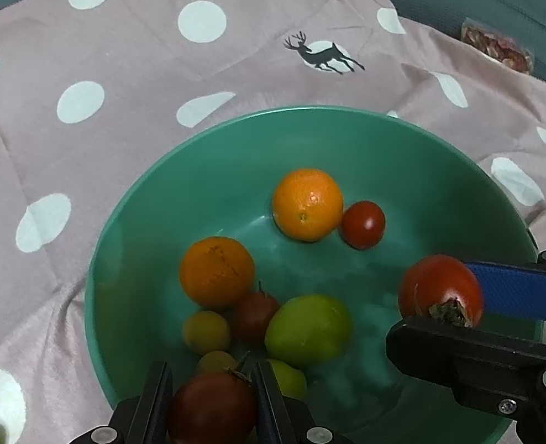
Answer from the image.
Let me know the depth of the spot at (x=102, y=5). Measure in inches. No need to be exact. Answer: 15 inches, roughly.
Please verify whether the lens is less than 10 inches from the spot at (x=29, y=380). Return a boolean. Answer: true
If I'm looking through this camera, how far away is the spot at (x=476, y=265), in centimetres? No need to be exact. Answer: Around 10 centimetres.
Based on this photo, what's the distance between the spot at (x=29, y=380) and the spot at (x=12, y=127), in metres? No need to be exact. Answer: Around 0.36 metres, point to point.
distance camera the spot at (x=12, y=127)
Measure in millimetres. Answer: 348 millimetres from the camera.
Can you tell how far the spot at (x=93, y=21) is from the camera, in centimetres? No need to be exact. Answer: 38 centimetres from the camera.
